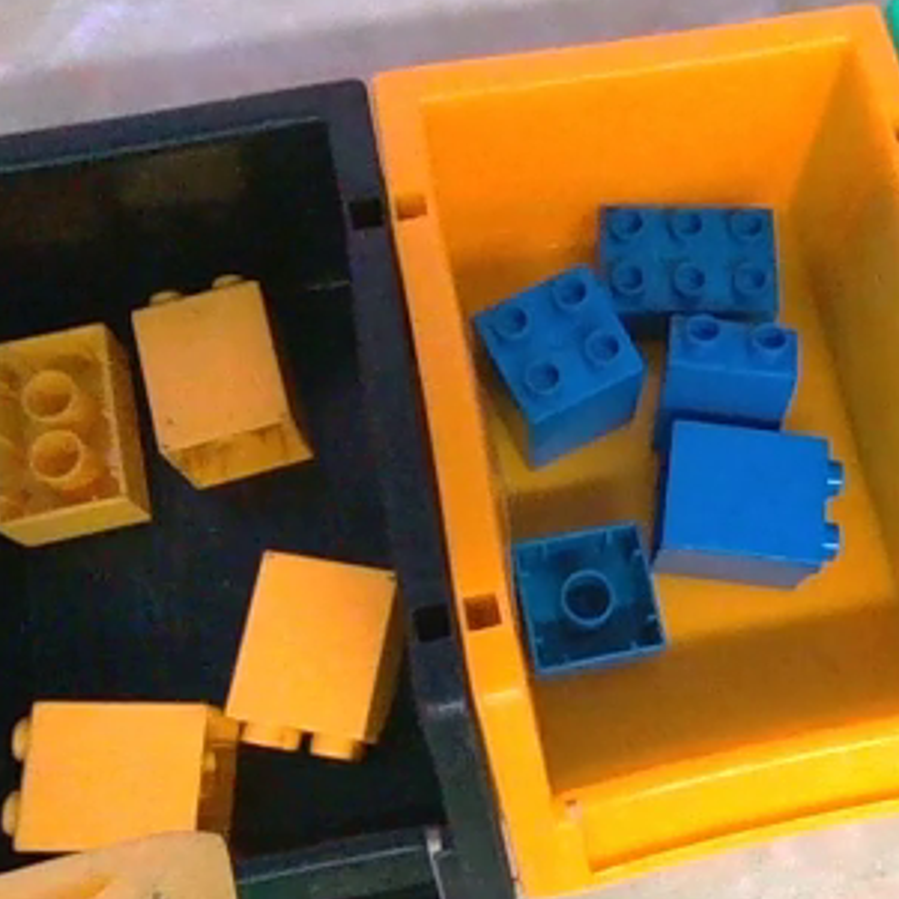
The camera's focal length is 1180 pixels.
On a crowded shelf, which would be harder to squeeze into a gap, the orange bin located at x=840, y=685 or the blue brick located at x=557, y=341?
[A] the blue brick
[B] the orange bin
=> [B] the orange bin
Is it a mistake to try to cover the blue brick located at x=557, y=341 with a cloth cut exactly to the outline of the orange bin located at x=840, y=685?
[A] no
[B] yes
=> [A] no
